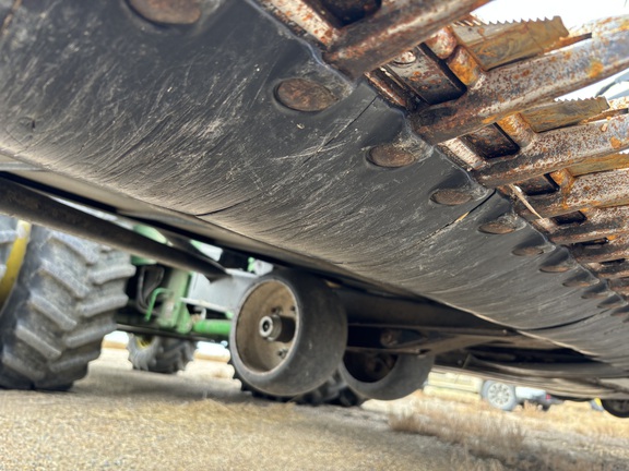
Operator: Is the rusty bolt head at (305, 95) out past 19 centimetres from the camera?
Robot: Yes.
Operator: Now find how far point (283, 161) is from the rusty bolt head at (305, 95). (in centimeters) Round it. Write numbers in words.
Robot: Three centimetres.
Operator: Camera-to-point (90, 91) range, in centimeters? Round it. Write numbers in words.
Robot: Thirty-five centimetres.
